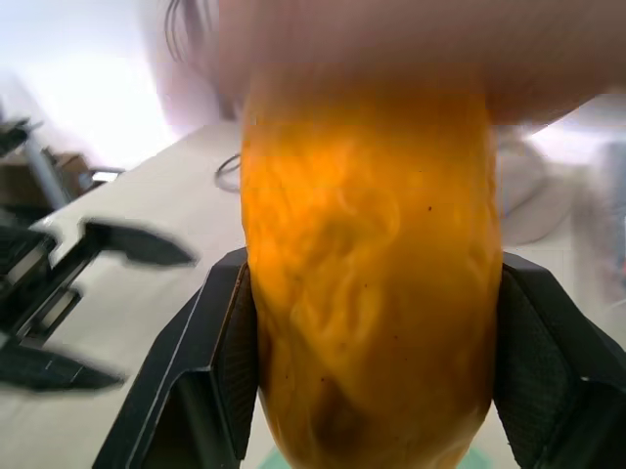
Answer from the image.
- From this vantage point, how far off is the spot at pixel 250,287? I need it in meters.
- Somewhere near 0.076m.
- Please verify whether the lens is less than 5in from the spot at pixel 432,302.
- Yes.
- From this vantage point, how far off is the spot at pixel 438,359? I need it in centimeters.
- 6.5cm or so.
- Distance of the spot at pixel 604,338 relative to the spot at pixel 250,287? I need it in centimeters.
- The distance is about 6.0cm.
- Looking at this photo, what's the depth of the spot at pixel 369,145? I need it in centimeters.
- The depth is 6.1cm.
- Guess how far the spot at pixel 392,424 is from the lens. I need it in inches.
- Its depth is about 2.6in.
